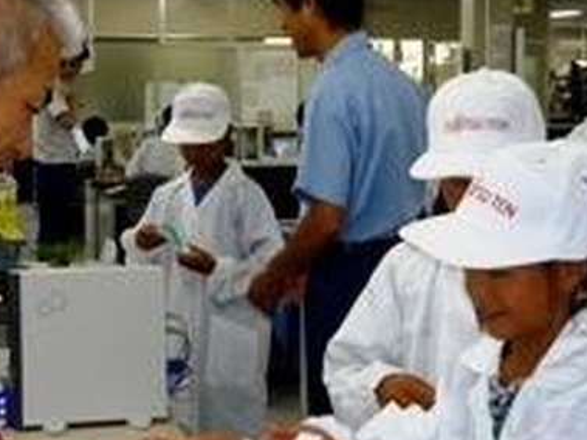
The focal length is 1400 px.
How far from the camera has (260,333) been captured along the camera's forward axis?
431cm

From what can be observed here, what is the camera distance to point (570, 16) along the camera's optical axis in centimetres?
2188

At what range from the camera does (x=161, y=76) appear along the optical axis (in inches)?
625

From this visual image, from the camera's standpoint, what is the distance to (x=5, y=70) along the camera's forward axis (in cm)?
135

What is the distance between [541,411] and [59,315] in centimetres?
136

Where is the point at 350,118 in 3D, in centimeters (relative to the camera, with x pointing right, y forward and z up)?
(13, 317, 23)

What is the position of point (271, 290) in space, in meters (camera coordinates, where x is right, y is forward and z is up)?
(-0.05, 3.40, -0.17)

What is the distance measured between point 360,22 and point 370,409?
1.10 m

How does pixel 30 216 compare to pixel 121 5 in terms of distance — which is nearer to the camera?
pixel 30 216

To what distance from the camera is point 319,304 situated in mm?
3202

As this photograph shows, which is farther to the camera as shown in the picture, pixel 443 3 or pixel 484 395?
pixel 443 3

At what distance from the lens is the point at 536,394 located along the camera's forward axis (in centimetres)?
172

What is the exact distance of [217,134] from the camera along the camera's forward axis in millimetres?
4471

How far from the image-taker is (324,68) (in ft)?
10.7

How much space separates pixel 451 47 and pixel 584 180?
14499mm

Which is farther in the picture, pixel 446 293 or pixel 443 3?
pixel 443 3

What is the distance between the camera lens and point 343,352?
105 inches

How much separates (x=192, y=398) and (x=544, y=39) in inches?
567

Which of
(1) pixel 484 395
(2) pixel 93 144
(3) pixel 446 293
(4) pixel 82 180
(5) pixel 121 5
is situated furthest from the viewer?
(5) pixel 121 5

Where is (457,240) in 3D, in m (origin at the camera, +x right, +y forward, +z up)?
(0.21, 1.78, -0.03)

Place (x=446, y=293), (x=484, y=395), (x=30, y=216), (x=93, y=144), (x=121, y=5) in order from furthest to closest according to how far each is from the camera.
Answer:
(x=121, y=5), (x=93, y=144), (x=30, y=216), (x=446, y=293), (x=484, y=395)

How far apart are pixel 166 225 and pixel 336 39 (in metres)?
1.43

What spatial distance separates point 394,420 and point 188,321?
7.15 feet
